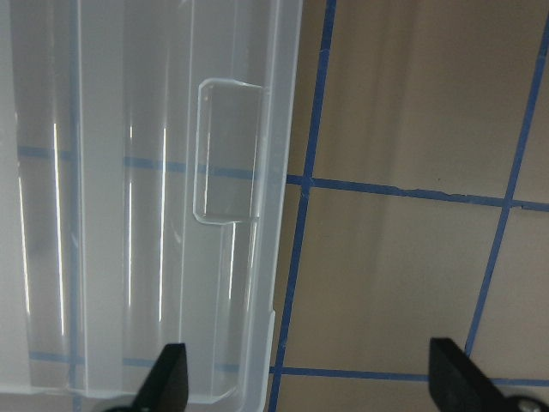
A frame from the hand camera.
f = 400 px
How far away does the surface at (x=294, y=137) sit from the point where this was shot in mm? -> 422
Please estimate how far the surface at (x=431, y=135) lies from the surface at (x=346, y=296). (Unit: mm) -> 208
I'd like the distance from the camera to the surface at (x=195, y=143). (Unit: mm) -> 418
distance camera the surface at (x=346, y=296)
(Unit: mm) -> 477
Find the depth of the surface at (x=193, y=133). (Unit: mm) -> 416
